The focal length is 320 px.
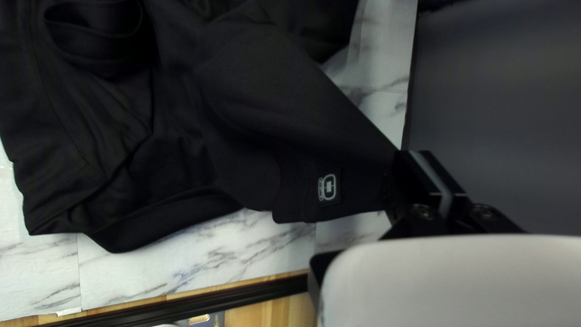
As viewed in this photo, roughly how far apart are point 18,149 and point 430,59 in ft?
1.785

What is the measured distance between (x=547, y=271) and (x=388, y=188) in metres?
0.074

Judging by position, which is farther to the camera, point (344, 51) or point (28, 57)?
point (344, 51)

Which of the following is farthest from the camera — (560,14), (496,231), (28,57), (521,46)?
(521,46)

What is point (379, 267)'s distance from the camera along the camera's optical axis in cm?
7.1

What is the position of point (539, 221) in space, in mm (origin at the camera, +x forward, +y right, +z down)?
(391, 313, 70)

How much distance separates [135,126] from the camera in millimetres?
335

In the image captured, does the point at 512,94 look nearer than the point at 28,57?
No

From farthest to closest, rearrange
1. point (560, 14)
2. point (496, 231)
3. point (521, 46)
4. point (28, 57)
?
point (521, 46) → point (560, 14) → point (28, 57) → point (496, 231)

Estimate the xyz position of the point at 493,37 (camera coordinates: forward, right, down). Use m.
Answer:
(0.427, 0.280, -0.170)

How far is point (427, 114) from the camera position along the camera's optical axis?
0.515m

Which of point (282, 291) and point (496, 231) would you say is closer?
point (496, 231)

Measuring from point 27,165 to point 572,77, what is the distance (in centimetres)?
58.2

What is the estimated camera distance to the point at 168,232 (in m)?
0.371

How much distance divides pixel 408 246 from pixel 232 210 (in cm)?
33.9

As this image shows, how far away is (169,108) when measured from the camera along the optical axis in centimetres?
34.8

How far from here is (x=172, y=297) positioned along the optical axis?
16.17 inches

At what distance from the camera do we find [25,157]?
30.8cm

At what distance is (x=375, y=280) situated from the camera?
0.068 metres

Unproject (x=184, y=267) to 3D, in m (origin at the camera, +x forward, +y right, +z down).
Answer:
(0.404, -0.126, 0.130)

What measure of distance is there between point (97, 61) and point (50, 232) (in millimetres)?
170

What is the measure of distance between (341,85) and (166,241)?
31.3 cm

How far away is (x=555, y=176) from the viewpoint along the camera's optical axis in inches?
14.76
